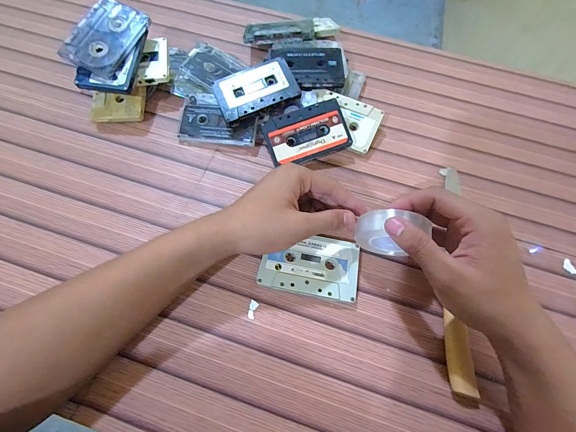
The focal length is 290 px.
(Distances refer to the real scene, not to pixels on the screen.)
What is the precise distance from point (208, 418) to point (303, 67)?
40.8cm

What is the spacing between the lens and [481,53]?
110.5cm

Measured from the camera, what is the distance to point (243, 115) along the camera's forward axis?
0.354 m

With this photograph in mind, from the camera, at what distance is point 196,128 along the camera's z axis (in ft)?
1.209

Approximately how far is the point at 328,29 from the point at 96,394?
1.700 ft

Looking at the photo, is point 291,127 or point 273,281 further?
point 291,127

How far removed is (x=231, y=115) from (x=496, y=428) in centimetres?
41.0

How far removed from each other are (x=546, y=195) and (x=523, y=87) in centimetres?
19.1

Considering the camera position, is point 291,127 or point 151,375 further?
point 291,127

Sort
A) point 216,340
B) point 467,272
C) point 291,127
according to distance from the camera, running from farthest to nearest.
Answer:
point 291,127 → point 216,340 → point 467,272

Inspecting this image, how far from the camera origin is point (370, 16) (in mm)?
1782

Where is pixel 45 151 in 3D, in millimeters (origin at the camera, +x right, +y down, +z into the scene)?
(-301, -80, 359)

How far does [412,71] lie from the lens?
0.448 m

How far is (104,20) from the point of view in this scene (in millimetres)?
353

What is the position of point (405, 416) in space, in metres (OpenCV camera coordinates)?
(0.103, 0.176, 0.254)

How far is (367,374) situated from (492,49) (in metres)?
1.247

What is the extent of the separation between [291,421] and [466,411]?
0.156 meters

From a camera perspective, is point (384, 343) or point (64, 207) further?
point (64, 207)

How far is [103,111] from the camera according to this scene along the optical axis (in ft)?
1.224

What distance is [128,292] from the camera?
226mm

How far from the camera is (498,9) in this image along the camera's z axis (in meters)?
1.057

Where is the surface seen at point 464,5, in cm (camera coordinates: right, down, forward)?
(88.3, -105.9, 144.8)

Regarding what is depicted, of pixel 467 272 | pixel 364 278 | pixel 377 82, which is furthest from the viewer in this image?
pixel 377 82
